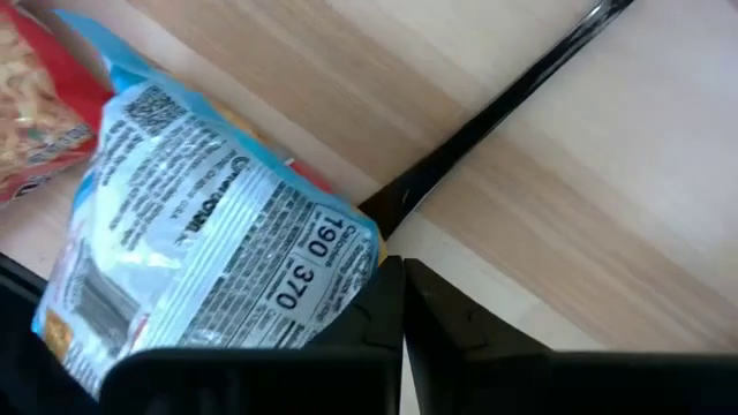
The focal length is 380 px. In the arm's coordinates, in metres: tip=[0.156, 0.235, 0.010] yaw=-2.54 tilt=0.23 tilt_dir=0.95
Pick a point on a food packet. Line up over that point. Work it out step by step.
Food packet: pixel (219, 257)
Spot straight below the gripper: (413, 236)
Offset right in the picture ≈ -0.047 m
Offset up in the picture ≈ 0.009 m, ignoring height (the point only appears below the landing spot because of the viewpoint)
Picture right, in the arm's axes = (cos(yaw), sin(yaw)) = (cos(-2.54), sin(-2.54)) = (-0.824, -0.566)
Picture up, in the arm's axes = (-sin(yaw), cos(yaw)) = (0.566, -0.824)
Move = offset right * picture right + offset up * picture up = -0.047 * (-0.824, -0.566) + 0.009 * (0.566, -0.824) = (0.044, 0.019) m
New position = tip + move = (0.156, 0.235) + (0.044, 0.019) = (0.200, 0.254) m
Length of the move = sqrt(0.044^2 + 0.019^2) = 0.048 m
Lined up already (within 0.02 m)? 0.048 >= 0.02, so no
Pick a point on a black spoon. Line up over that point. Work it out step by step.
Black spoon: pixel (398, 197)
Spot straight below the gripper: (413, 236)
Offset right in the picture ≈ -0.006 m
Offset up in the picture ≈ 0.014 m
Picture right, in the arm's axes = (cos(yaw), sin(yaw)) = (cos(-2.54), sin(-2.54)) = (-0.824, -0.566)
Picture up, in the arm's axes = (-sin(yaw), cos(yaw)) = (0.566, -0.824)
Move = offset right * picture right + offset up * picture up = -0.006 * (-0.824, -0.566) + 0.014 * (0.566, -0.824) = (0.013, -0.008) m
New position = tip + move = (0.156, 0.235) + (0.013, -0.008) = (0.169, 0.227) m
Length of the move = sqrt(0.013^2 + (-0.008)^2) = 0.015 m
Lined up already (within 0.02 m)? 0.015 < 0.02, so yes
